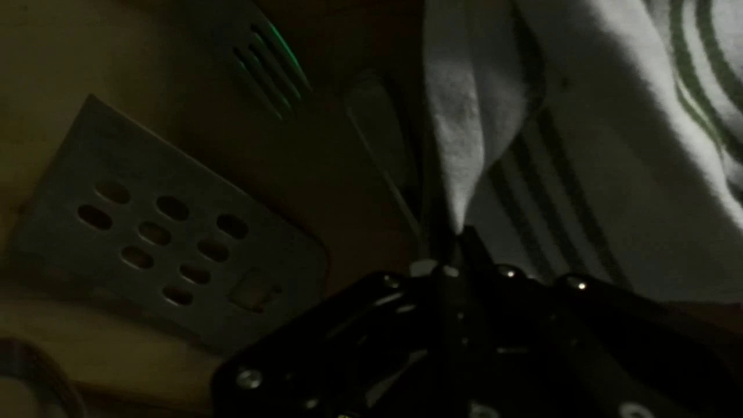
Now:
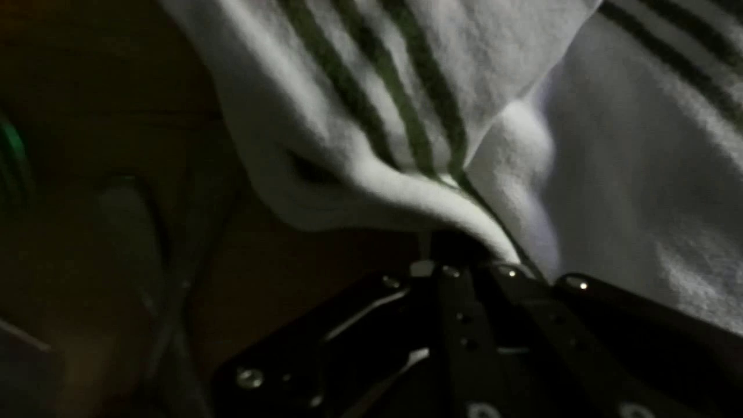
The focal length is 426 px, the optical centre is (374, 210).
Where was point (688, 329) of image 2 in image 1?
on the gripper
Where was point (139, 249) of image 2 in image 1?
[382, 144]
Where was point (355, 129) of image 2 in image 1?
out of view
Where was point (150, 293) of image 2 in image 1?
[392, 187]
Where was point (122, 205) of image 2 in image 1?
[367, 101]
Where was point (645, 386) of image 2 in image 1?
on the gripper
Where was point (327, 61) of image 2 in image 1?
out of view
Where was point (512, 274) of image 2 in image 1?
on the gripper
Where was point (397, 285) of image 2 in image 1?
on the gripper
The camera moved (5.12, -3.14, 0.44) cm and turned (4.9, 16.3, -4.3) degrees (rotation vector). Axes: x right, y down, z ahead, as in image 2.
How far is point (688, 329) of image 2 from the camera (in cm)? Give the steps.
In image 1: it moves with the camera, so can't triangulate
Depth by eye ≈ 10.0 cm
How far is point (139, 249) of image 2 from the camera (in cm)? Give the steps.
In image 1: (382, 144)
Lens distortion: small
Without the rotation = (382, 144) rotated by (-4.9, -16.3, 4.3) degrees = (262, 176)
Shift in x = 262 - 139 = 123 px
Pixels from centre = 262 - 374 = -112 px
Depth = (focal length · move right - pixels from centre · move ahead) / shift = (426 · 5.12 - (-112) · 0.44) / 123 = (2181.12 - (-49.28)) / 123 = 2230.4 / 123 = 18.1 cm
